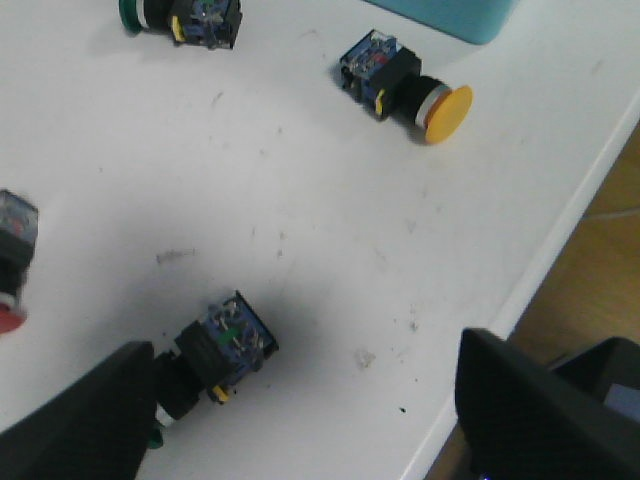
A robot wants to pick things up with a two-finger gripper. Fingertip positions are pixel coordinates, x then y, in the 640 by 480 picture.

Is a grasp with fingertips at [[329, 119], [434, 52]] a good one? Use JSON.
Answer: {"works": true}

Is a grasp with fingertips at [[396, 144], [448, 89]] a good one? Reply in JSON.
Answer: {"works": true}

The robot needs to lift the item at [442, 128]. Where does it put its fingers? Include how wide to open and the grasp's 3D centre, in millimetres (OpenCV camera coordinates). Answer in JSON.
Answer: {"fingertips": [[367, 129], [428, 69]], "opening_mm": 60, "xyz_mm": [50, -76, 312]}

